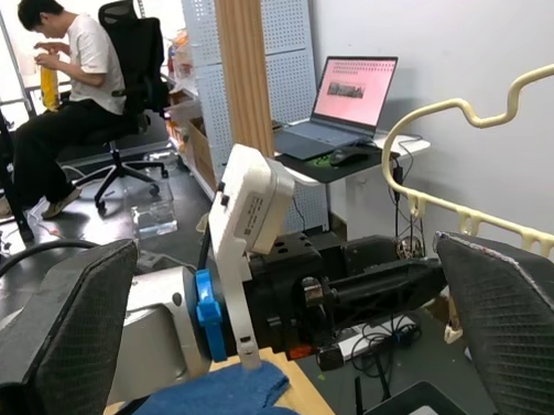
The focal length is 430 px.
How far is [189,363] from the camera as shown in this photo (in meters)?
0.222

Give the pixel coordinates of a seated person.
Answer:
[96, 54]

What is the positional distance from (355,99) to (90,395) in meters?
1.372

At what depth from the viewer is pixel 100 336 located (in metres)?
0.080

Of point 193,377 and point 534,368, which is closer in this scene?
point 534,368

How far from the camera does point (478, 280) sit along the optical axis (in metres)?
0.090

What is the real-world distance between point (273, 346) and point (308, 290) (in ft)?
0.122

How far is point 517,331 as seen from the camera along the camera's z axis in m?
0.078

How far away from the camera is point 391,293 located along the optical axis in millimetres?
233

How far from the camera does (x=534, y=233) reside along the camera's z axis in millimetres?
195

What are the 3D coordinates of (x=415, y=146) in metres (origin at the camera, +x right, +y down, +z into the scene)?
(0.364, -0.160, 1.151)

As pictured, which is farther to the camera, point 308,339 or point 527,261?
point 308,339

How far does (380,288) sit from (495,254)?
0.495 ft

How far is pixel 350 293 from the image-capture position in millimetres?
230

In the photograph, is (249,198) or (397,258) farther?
(397,258)

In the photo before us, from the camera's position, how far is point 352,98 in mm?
1376

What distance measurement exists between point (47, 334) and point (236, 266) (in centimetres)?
15.2

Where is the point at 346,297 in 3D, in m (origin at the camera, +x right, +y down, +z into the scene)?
(0.036, 0.047, 0.229)
